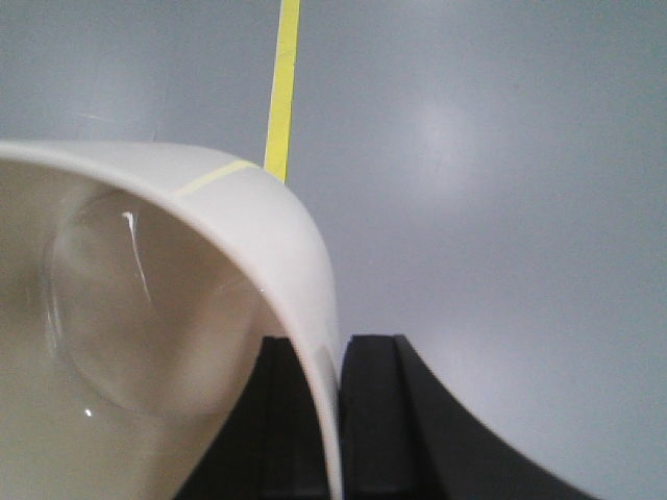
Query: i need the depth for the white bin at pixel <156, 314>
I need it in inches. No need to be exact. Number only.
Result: 7
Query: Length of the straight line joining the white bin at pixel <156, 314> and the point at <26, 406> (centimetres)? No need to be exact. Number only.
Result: 5
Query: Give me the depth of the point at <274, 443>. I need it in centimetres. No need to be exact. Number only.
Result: 8
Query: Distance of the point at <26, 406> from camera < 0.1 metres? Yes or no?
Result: No.
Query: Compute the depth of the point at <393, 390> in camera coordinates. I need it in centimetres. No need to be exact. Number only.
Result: 9
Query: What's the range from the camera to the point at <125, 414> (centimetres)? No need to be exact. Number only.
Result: 18
